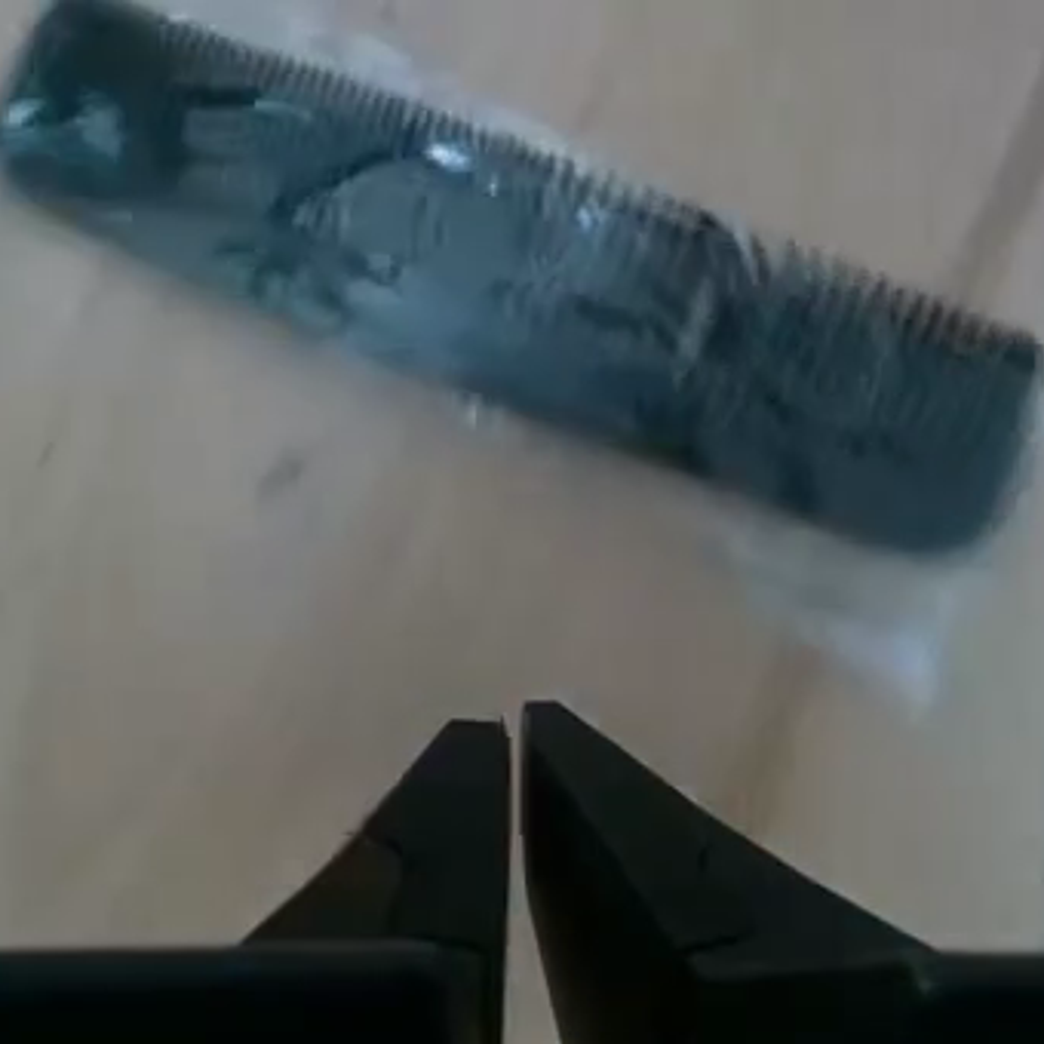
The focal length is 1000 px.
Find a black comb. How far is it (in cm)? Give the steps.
Pixel: (514, 274)
Edge pixels: (12, 85), (1018, 465)
Size in the image = √((1018 − 12)² + (465 − 85)²) = 1075 px
Actual size ≈ 13.0 cm
Distance = focal length × actual size / size in the image = 1000 × 13.0 / 1075 = 12.1 cm
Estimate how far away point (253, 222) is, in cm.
11.8
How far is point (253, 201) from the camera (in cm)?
11.8
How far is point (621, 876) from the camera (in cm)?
6.8
